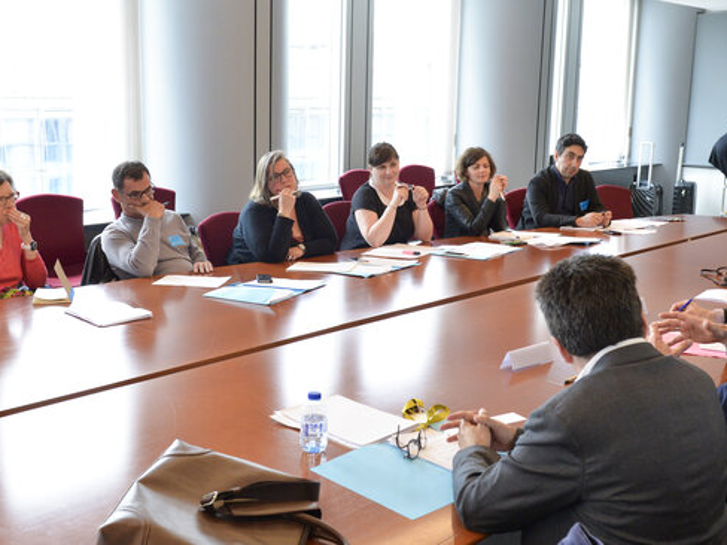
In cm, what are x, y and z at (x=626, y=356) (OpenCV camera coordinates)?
(50, 16, 168)

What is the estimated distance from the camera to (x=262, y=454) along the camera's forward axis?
1988mm

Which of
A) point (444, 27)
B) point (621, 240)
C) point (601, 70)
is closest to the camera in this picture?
point (621, 240)

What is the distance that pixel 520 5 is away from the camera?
331 inches

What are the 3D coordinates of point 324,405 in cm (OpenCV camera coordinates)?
(-10, 35, 229)

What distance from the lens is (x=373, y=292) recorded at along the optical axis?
3706 mm

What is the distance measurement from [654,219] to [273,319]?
415 cm

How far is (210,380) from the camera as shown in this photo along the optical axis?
8.20 feet

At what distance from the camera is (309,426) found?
6.60 feet

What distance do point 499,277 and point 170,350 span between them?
183 cm

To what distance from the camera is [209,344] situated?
2851 mm

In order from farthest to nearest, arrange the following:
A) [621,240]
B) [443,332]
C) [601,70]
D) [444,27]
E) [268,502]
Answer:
1. [601,70]
2. [444,27]
3. [621,240]
4. [443,332]
5. [268,502]

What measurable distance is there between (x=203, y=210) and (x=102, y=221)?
684 millimetres

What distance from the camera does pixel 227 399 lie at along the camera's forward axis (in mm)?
2338

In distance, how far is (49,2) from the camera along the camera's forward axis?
560cm

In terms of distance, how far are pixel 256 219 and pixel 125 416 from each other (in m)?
2.38

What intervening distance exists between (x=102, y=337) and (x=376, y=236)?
2339 mm

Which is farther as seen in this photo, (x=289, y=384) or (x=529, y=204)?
(x=529, y=204)

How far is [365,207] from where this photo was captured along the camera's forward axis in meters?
5.11

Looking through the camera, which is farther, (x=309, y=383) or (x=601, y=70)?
(x=601, y=70)

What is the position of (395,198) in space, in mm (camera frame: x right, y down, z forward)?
(181, -420, 4997)

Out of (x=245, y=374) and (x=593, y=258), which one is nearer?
(x=593, y=258)

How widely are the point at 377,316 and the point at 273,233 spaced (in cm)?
128
